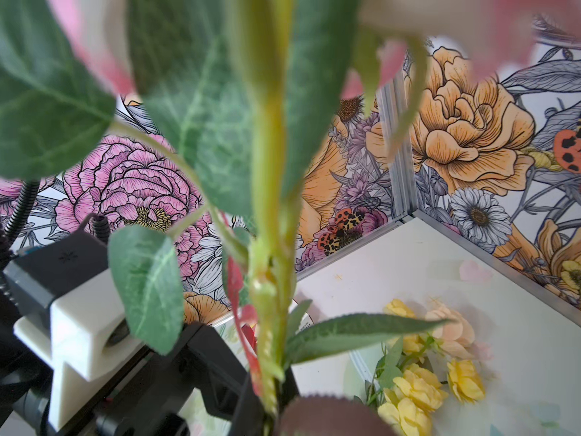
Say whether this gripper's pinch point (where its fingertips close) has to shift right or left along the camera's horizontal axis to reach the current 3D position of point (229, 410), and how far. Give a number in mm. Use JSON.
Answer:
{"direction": "left", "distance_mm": 36}

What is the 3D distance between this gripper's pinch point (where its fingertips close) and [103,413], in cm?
10.2

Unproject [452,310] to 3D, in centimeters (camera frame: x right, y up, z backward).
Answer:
(28.2, -15.1, -44.8)

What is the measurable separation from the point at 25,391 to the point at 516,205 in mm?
593

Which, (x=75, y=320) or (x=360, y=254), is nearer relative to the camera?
(x=75, y=320)

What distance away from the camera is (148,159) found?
0.467m

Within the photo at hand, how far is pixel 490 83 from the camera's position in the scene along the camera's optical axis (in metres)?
0.365

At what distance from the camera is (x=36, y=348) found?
9.2 centimetres

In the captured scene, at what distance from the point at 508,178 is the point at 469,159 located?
0.066 meters

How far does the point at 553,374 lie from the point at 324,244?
438 mm

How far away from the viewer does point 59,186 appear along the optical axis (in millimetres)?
437

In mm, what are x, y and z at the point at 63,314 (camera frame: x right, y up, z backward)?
(-83, -33, -81)

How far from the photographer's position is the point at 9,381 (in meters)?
0.130

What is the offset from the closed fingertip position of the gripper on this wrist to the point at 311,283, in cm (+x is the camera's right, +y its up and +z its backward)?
(5.5, -9.9, -50.9)

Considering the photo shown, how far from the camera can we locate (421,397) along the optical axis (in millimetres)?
328

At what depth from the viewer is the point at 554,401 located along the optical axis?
0.330m

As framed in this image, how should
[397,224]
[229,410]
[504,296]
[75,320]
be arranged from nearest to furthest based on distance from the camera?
1. [75,320]
2. [229,410]
3. [504,296]
4. [397,224]

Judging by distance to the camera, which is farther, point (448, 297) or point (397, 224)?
point (397, 224)

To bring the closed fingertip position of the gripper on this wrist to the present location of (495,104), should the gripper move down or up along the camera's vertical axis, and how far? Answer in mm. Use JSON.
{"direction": "up", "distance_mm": 200}

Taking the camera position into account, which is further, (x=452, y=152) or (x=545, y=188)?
(x=452, y=152)

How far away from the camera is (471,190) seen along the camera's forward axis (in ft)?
1.571

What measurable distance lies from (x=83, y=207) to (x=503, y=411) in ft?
2.491

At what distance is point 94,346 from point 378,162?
62.7cm

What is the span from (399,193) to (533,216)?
11.16 inches

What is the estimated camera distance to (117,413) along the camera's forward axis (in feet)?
0.385

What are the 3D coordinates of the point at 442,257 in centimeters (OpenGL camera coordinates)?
(31.0, -7.8, -53.0)

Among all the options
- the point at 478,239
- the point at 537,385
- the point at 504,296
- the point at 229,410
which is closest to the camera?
the point at 229,410
